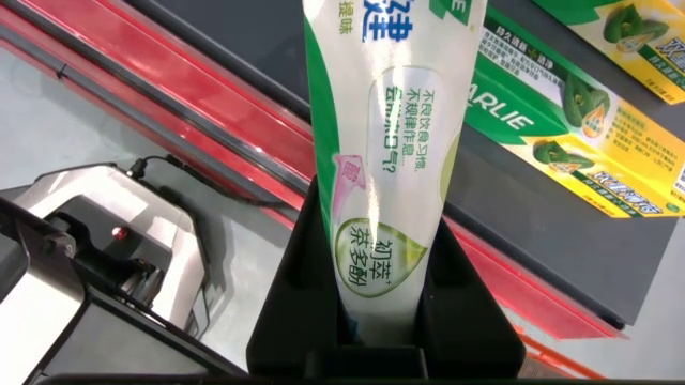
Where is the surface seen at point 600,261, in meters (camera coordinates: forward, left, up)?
(0.238, -0.177, -0.048)

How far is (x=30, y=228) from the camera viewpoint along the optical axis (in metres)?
0.33

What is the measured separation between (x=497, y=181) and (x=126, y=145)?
108.0cm

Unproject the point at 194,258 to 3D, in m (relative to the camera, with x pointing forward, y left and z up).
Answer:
(0.840, 0.354, -0.161)

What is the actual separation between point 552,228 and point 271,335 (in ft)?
0.74

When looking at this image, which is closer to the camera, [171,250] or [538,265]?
[538,265]

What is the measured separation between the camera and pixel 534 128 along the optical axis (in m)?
0.19

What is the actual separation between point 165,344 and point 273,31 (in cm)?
27.3

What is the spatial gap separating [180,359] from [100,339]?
0.07 metres

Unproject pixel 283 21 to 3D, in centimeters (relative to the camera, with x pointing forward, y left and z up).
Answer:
(20.6, 3.5, 10.0)

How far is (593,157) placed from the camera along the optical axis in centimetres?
18.5

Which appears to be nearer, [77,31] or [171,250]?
[77,31]

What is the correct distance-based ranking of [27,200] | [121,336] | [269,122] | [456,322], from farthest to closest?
1. [27,200]
2. [121,336]
3. [269,122]
4. [456,322]

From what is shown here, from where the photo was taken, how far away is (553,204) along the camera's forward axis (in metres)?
0.23

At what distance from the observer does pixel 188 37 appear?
0.20 m

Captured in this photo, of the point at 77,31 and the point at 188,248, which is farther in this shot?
the point at 188,248

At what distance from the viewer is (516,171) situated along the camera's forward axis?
8.97 inches

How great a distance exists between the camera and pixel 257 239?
1033 millimetres

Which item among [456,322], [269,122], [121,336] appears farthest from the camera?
[121,336]

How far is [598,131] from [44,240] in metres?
0.44

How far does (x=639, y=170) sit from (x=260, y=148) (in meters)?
0.21

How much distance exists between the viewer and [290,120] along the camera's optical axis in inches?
8.02

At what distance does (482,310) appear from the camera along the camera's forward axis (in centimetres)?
7.4
